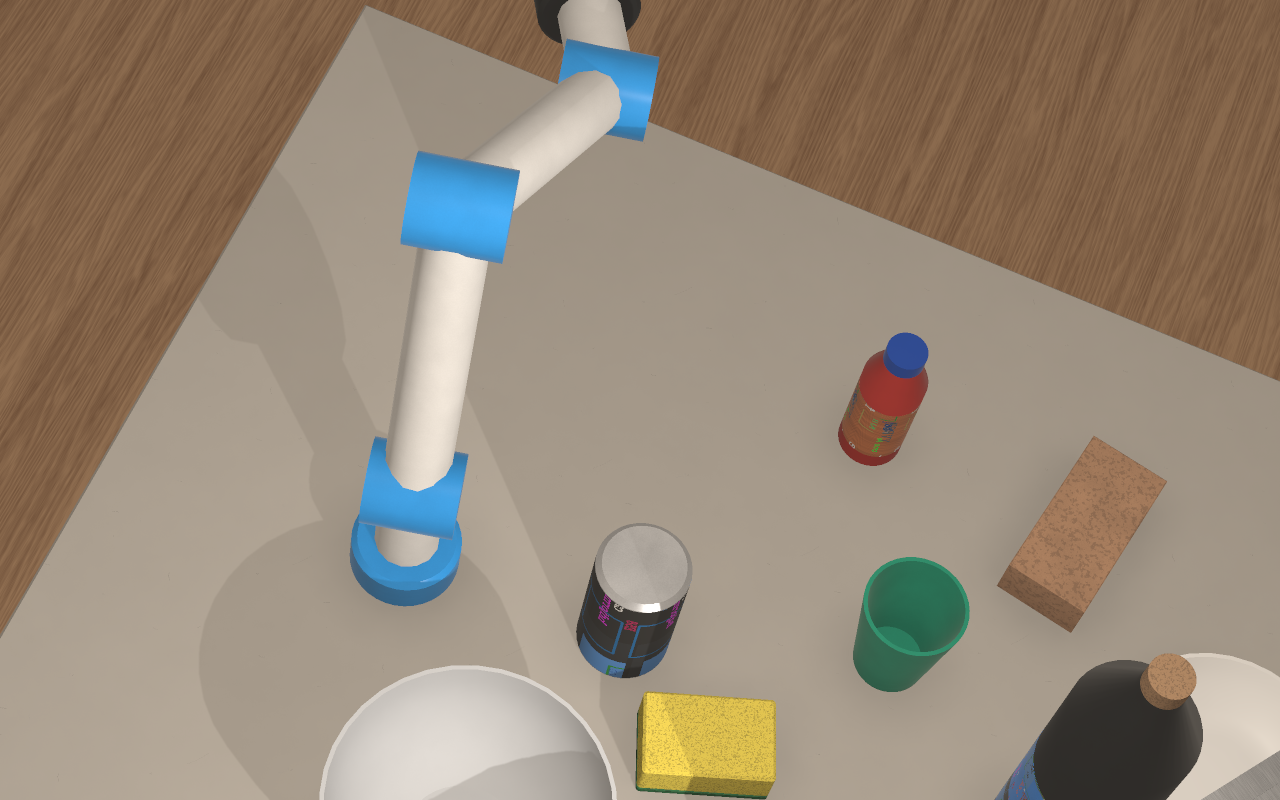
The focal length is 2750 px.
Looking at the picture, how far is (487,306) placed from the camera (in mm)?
2060

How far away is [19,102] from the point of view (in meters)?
2.92

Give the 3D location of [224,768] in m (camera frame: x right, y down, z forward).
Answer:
(-0.281, 0.250, 1.861)

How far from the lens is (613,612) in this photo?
1.84 m

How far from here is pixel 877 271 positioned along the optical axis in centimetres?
212.1

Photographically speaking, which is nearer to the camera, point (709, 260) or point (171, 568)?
point (171, 568)

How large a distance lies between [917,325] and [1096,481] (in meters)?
0.19

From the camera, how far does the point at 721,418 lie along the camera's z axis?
204.1 cm

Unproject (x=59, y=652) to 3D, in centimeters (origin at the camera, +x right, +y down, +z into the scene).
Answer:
(-39.8, 17.3, 188.5)

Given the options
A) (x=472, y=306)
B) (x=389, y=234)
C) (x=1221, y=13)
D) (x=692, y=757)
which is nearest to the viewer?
(x=472, y=306)

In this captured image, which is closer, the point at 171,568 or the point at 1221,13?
the point at 171,568

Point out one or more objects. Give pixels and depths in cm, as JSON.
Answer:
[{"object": "box", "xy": [1081, 534], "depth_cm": 199.1}, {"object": "bottle", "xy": [1116, 736], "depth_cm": 167.2}]

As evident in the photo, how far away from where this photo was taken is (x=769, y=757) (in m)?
1.88

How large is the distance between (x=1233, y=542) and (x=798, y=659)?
0.35 meters

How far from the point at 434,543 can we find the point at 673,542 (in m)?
0.17

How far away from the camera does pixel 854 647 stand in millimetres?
1950

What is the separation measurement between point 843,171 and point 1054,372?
94.8cm

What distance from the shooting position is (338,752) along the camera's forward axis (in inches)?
71.06
